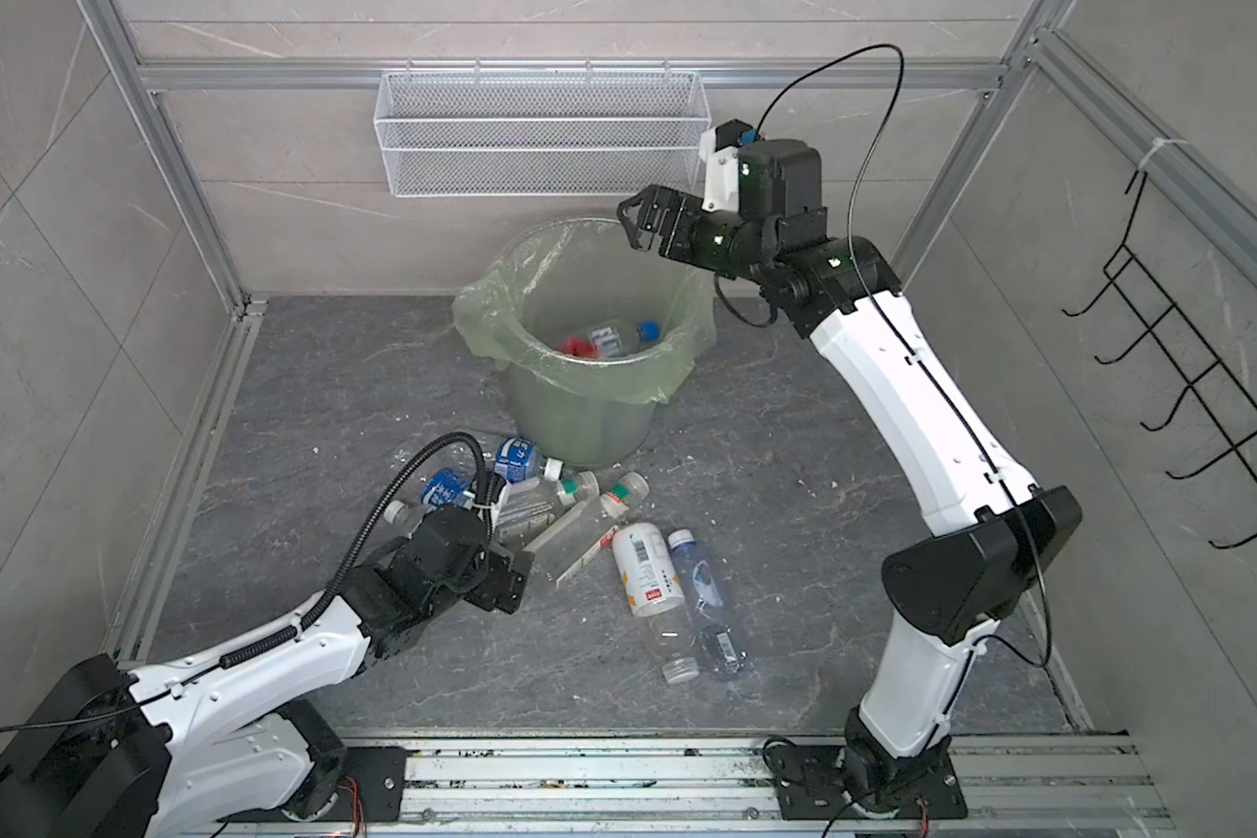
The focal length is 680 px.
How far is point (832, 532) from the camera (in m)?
0.950
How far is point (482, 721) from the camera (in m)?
0.795
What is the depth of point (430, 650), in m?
0.847
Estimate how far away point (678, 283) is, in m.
0.883
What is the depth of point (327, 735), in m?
0.672
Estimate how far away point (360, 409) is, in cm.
107.7
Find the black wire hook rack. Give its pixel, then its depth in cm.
(1129, 276), 77.0 cm
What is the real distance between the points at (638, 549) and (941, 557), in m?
0.419
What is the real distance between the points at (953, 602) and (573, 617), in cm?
48.7
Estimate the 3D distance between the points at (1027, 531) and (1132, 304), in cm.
51.1
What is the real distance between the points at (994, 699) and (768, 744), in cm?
29.2
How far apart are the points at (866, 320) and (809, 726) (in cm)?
53.8
